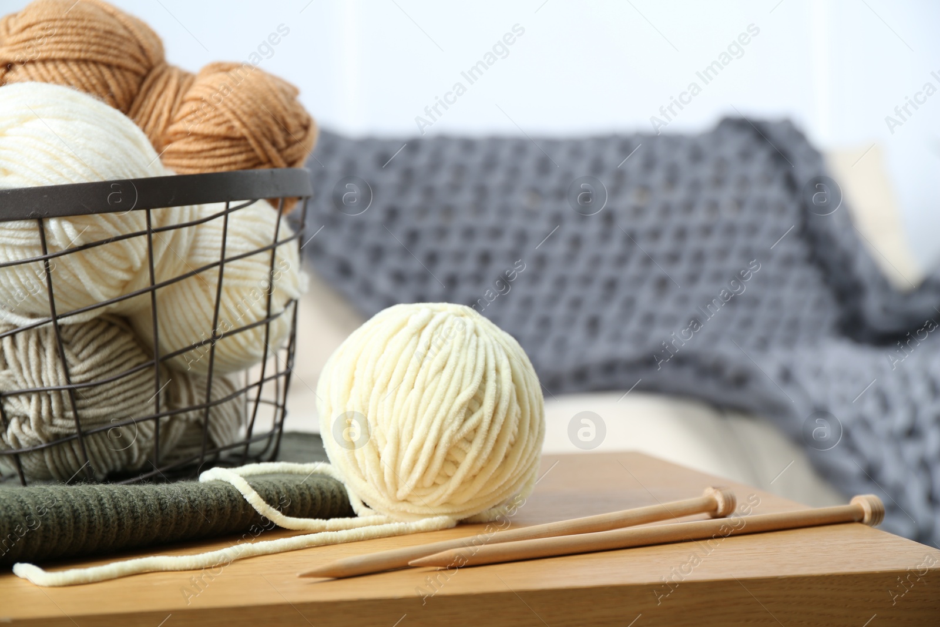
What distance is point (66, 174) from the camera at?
Approx. 484 millimetres.
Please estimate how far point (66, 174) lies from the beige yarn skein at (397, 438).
Approx. 176 millimetres.
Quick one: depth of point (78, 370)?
Approx. 517 millimetres.
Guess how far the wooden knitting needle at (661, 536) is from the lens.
Approx. 483 millimetres.
